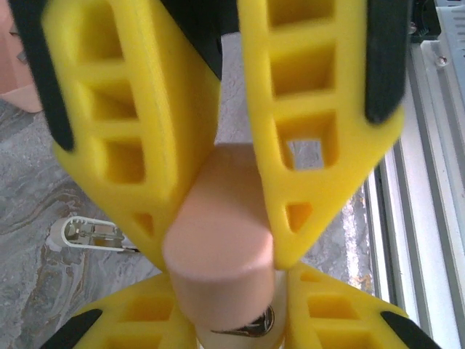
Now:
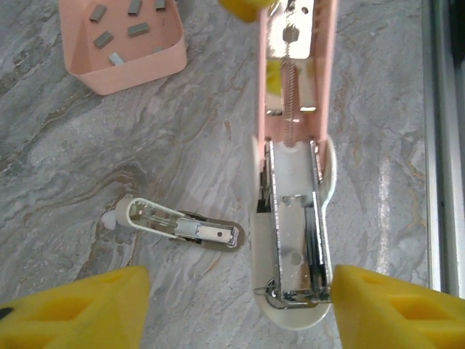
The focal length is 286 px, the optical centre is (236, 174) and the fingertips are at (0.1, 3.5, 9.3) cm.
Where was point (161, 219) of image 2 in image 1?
[106, 234]
